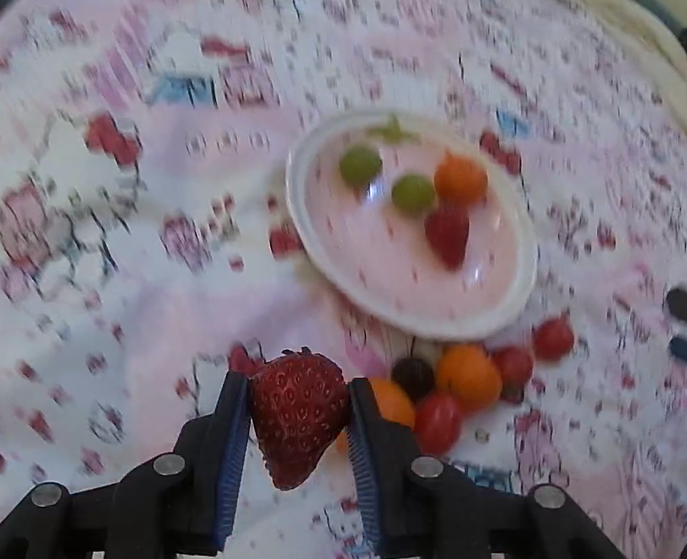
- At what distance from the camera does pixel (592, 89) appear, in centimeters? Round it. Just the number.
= 51
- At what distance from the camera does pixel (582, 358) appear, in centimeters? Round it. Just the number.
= 28
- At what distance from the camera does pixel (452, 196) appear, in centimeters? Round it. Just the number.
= 31
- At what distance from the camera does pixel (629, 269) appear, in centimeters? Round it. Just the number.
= 34
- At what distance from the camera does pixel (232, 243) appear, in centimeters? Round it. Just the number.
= 25
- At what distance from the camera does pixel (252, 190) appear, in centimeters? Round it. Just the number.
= 26
